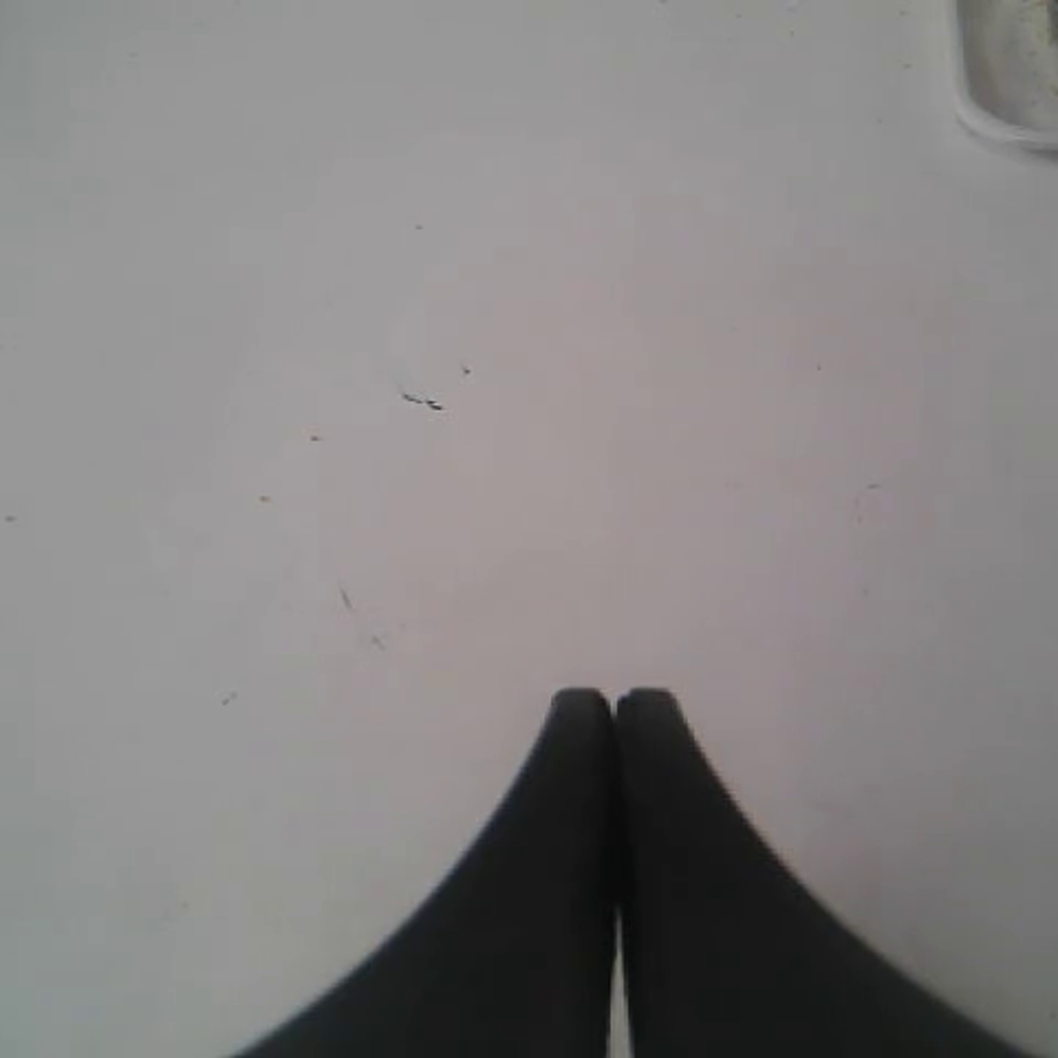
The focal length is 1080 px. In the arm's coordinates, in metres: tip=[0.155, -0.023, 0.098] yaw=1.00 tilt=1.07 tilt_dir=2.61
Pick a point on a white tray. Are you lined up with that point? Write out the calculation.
White tray: at (1023, 93)
Where the gripper would land, going straight down: (639, 1038)
Error right in the picture ≈ 0.142 m
Error up in the picture ≈ 0.303 m
Picture right, in the arm's axes = (cos(yaw), sin(yaw)) = (cos(1.00), sin(1.00)) = (0.540, 0.841)
Picture up, in the arm's axes = (-sin(yaw), cos(yaw)) = (-0.841, 0.540)
Move = error right * picture right + error up * picture up = 0.142 * (0.540, 0.841) + 0.303 * (-0.841, 0.540) = (-0.178, 0.283) m
Goal = tip + move = (0.155, -0.023) + (-0.178, 0.283) = (-0.023, 0.260) m
Distance to move = sqrt((-0.178)^2 + 0.283^2) = 0.334 m
Lined up (within 0.02 m)? 0.334 >= 0.02, so no
